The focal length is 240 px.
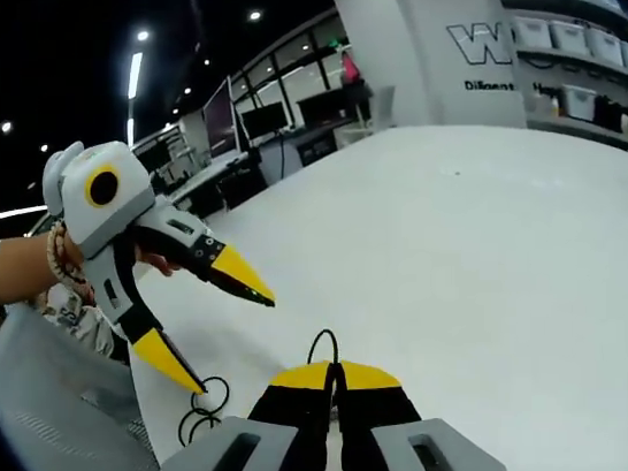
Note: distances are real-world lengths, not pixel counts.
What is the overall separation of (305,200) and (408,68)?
2.116 metres

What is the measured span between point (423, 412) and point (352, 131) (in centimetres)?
195.0

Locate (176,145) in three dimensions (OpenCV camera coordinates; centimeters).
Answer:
(-319.3, -205.2, 468.0)

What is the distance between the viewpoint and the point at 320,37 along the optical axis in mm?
2860

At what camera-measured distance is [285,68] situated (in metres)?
3.529

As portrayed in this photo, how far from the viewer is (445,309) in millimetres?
176

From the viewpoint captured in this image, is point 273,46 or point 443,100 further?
point 273,46

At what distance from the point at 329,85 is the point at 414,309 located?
3957 millimetres

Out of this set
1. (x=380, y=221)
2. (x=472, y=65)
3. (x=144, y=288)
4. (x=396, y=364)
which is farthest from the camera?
(x=472, y=65)

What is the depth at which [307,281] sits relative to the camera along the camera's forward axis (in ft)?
0.885

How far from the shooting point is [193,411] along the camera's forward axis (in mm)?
156

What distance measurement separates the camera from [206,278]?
0.158m

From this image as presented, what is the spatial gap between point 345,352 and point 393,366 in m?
0.041

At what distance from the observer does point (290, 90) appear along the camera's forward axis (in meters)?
3.765

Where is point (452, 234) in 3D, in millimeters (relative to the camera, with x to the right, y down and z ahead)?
(163, -2, 254)

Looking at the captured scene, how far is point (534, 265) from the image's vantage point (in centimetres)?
16.6

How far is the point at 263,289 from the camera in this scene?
14.8cm

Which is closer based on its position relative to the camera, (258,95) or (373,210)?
(373,210)

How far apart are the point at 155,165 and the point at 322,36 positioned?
3226 mm

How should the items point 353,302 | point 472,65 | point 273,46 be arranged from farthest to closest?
point 273,46
point 472,65
point 353,302

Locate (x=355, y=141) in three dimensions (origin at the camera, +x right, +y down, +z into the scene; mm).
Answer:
(329, -767, 1845)

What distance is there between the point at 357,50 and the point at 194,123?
435.0 centimetres
